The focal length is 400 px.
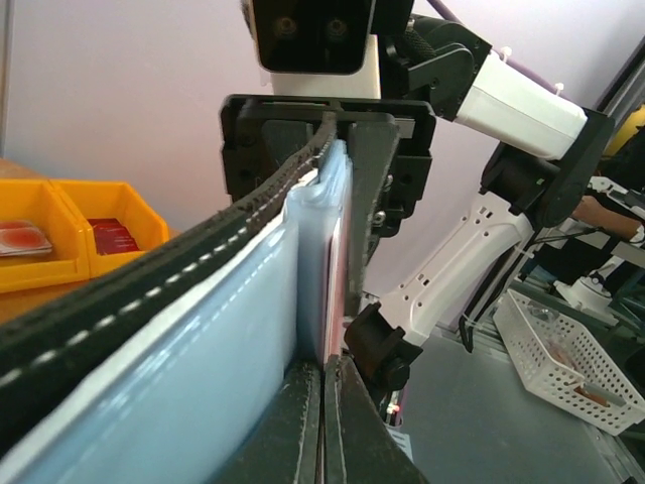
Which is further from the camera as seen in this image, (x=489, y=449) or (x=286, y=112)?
(x=489, y=449)

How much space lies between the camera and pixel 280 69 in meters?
0.154

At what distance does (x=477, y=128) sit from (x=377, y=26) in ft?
0.718

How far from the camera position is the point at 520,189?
42.3 cm

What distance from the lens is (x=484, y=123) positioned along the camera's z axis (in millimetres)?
325

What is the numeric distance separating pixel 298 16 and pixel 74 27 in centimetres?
73.3

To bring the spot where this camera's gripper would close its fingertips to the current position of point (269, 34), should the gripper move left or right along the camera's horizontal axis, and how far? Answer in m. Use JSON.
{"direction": "left", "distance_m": 0.019}

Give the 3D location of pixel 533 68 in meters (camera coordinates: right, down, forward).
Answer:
(0.350, -0.279, 0.637)

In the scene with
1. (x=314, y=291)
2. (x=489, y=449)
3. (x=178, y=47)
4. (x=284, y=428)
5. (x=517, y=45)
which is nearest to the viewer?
(x=284, y=428)

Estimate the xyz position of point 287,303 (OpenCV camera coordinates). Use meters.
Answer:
(-0.007, 0.013, 0.082)

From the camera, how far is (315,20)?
0.138 metres

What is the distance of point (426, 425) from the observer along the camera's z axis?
22.32 inches

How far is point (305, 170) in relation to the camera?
0.307 feet

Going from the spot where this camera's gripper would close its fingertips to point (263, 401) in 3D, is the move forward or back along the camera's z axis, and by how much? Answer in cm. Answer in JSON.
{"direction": "back", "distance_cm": 2.3}

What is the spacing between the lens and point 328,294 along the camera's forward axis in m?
0.088

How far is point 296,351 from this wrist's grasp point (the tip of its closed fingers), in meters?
0.012

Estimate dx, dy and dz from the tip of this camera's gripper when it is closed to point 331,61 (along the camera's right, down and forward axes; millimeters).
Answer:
(4, -102, 56)

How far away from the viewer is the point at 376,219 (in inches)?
7.50

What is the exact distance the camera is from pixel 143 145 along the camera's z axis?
738mm

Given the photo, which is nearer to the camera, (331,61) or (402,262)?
(331,61)

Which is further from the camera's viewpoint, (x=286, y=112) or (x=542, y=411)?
(x=542, y=411)

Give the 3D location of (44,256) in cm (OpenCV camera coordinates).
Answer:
(-38.3, 2.4, 54.5)

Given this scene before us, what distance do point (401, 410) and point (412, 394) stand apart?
0.050m

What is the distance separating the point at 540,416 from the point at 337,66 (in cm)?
76.1

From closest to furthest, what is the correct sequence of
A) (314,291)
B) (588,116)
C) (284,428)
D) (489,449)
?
(284,428) < (314,291) < (588,116) < (489,449)

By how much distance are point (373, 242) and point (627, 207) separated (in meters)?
0.584

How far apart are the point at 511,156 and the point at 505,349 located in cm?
57.3
